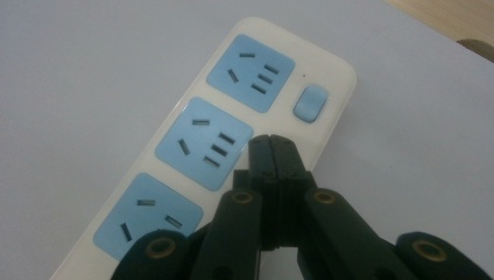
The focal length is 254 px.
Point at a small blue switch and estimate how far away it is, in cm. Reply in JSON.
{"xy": [310, 103], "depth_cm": 12.4}
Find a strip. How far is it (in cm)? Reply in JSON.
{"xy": [232, 141], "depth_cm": 11.8}
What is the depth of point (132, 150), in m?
0.15
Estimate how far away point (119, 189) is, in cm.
11.1
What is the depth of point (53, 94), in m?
0.15
